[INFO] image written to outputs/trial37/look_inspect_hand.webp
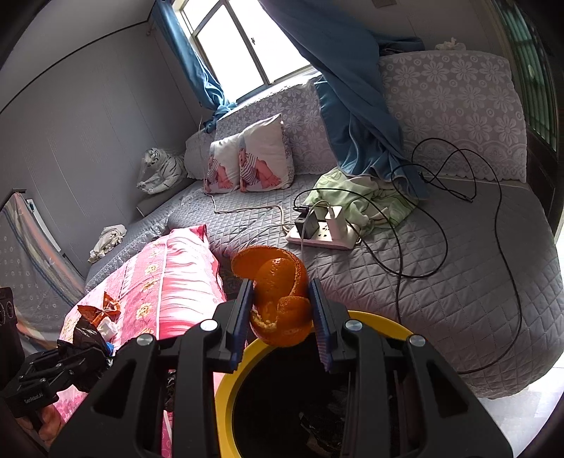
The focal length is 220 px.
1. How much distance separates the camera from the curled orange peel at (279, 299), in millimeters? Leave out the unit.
111
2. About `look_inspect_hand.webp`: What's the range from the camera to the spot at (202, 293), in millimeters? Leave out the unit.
458
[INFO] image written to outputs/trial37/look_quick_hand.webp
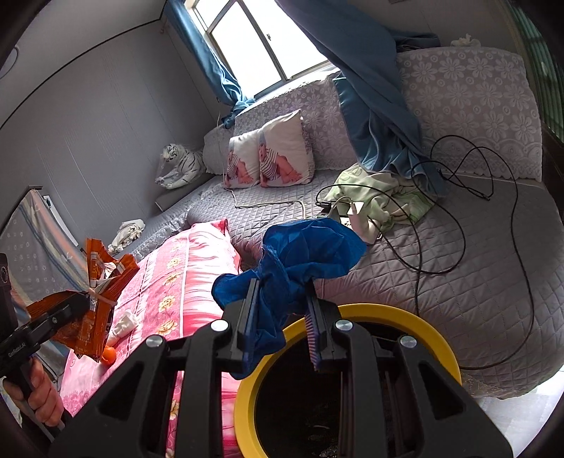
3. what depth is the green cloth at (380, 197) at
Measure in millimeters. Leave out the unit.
537
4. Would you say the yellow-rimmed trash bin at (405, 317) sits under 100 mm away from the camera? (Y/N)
N
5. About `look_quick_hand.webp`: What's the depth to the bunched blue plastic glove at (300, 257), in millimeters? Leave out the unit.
114
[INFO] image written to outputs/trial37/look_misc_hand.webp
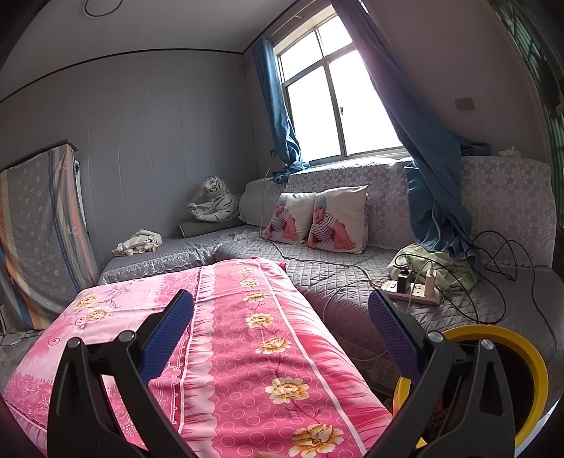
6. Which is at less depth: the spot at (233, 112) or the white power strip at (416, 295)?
white power strip at (416, 295)
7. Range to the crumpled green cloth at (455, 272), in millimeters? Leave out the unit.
542
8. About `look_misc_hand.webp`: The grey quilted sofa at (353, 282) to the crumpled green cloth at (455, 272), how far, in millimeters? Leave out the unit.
375
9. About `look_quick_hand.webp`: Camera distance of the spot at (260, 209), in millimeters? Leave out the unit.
962
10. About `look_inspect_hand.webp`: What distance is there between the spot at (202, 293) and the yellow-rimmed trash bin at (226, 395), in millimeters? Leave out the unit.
277
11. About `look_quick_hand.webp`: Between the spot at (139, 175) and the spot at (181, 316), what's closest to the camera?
spot at (181, 316)
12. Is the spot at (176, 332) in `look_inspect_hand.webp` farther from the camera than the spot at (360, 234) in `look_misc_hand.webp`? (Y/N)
N
